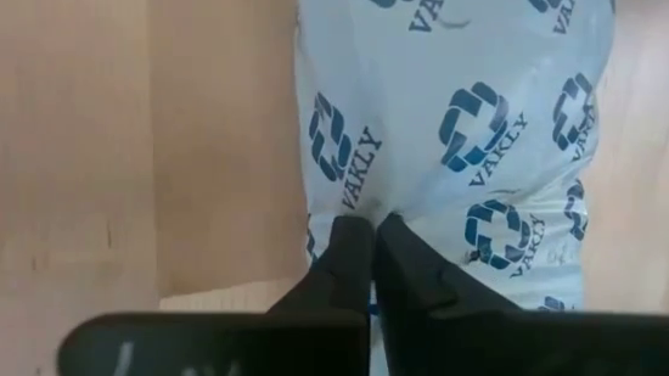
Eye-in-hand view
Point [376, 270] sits 9 cm from the camera.
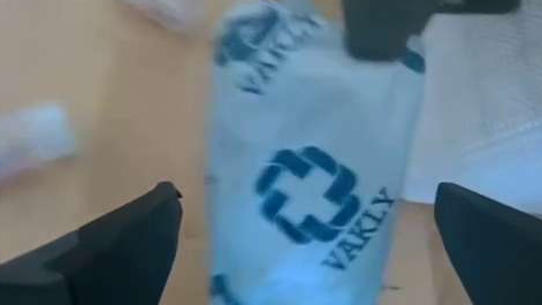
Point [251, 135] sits 9 cm from the camera.
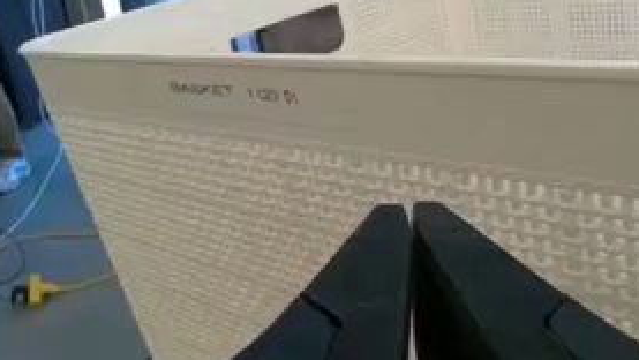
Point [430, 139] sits 17 cm from the camera.
